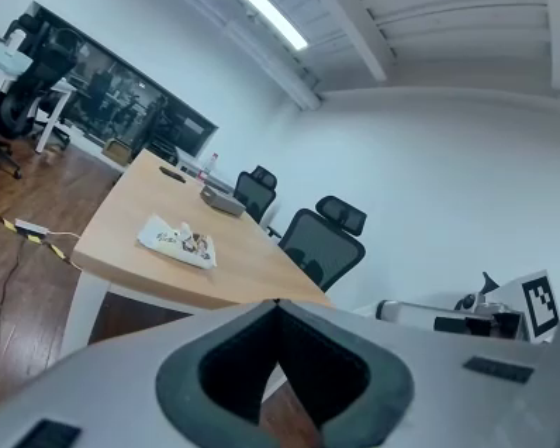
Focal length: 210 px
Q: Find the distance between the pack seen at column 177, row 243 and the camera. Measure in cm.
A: I'd say 40.4 cm.
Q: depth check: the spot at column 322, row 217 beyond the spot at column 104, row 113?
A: No.
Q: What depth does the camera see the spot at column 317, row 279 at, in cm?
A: Roughly 125.7 cm.
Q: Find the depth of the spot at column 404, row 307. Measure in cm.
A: Approximately 16.8 cm.
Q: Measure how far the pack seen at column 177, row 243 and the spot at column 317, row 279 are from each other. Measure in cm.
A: Roughly 99.8 cm in a straight line.
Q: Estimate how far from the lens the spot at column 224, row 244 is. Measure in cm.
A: Around 66.7 cm.
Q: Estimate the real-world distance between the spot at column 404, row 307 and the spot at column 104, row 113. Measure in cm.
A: About 373.9 cm apart.
